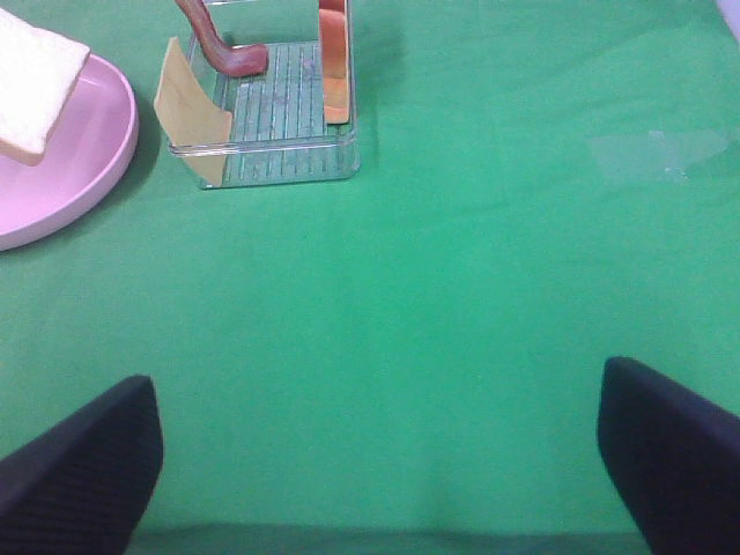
> Which way must you shift to be aligned with the plate located at x=90, y=145: left or right?
left
> In this image, is the slice located at x=42, y=63 less than 30 cm from the tips of the fingers? Reply YES or NO.
NO
